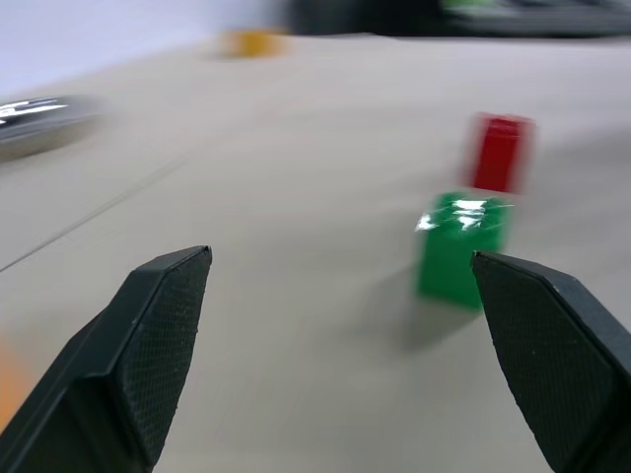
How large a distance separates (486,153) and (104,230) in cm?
26.6

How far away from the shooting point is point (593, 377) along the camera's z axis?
2.39 inches

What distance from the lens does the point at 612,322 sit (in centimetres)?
6.5

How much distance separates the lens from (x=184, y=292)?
0.083 meters

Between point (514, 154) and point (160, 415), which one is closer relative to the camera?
point (160, 415)

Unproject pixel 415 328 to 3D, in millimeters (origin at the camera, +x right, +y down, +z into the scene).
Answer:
(44, 40, 170)

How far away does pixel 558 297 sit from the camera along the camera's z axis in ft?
0.230

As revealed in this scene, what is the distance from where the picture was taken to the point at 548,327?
2.77 inches

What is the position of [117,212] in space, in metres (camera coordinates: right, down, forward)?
(-0.145, -0.019, 0.283)

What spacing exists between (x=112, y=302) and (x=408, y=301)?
5.61 inches

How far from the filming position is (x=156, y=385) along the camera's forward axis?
0.068m

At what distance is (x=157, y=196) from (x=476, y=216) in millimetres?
232

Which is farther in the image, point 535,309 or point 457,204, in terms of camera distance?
point 457,204

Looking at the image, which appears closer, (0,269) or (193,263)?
(193,263)

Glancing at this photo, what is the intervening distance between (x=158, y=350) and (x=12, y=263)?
0.769 feet

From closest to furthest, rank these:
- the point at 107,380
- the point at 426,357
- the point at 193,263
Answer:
the point at 107,380 < the point at 193,263 < the point at 426,357

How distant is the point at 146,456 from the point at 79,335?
0.077 feet

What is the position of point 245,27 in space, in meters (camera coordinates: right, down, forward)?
(-0.156, -0.475, 0.865)

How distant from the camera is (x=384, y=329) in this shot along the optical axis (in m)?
0.171

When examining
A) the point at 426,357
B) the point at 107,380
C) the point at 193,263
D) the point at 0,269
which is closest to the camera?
the point at 107,380

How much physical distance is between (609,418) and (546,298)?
0.021 meters

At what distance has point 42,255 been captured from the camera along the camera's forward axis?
0.798 feet

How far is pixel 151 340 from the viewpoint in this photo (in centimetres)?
6.6
